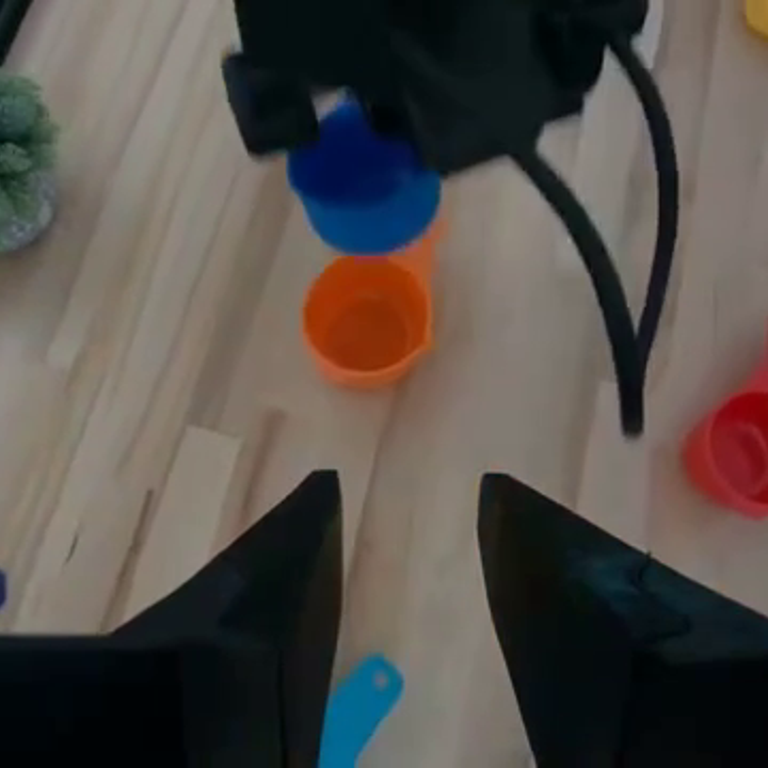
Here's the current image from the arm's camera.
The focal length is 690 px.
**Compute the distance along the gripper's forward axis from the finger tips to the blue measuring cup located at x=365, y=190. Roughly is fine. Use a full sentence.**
The approach depth from the fingertips to the blue measuring cup located at x=365, y=190 is about 9 inches.

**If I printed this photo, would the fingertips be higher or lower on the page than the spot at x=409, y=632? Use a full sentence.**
The fingertips are higher in the photo.

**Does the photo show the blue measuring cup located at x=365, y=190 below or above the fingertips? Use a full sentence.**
In the photo, the blue measuring cup located at x=365, y=190 is above the fingertips.

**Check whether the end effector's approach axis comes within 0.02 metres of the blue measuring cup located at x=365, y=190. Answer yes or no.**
No

